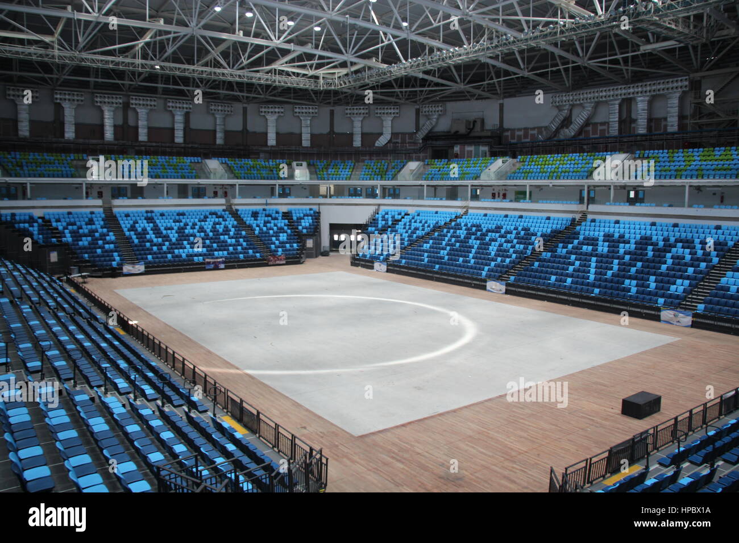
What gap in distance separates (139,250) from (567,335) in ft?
92.3

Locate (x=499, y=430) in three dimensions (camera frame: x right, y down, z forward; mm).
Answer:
(3053, 3718, 13172)

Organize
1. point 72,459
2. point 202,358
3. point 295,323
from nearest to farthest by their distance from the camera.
point 72,459
point 202,358
point 295,323

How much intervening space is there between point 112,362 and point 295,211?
33.7 m

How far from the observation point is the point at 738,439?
11148mm

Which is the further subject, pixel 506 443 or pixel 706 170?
pixel 706 170

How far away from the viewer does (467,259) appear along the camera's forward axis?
116 feet

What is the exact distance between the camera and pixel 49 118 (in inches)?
1779

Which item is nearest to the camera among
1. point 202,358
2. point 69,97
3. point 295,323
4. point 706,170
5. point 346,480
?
point 346,480

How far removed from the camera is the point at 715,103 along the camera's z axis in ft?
118

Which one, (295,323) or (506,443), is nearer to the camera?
(506,443)

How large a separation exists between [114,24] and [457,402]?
26635mm

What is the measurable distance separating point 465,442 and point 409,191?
38541mm

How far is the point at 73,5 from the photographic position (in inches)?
1238

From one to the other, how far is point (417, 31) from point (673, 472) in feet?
83.6

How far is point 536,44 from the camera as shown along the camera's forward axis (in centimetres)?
2892

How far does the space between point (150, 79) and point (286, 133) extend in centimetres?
1257

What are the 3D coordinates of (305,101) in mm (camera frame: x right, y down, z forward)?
(-5922, -15766, 52125)

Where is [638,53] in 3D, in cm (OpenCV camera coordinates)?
(1678, -1359, 3509)

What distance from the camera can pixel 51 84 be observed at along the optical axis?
44.2m

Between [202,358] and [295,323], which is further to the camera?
[295,323]

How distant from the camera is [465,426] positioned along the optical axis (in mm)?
13414

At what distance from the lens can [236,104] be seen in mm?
51781
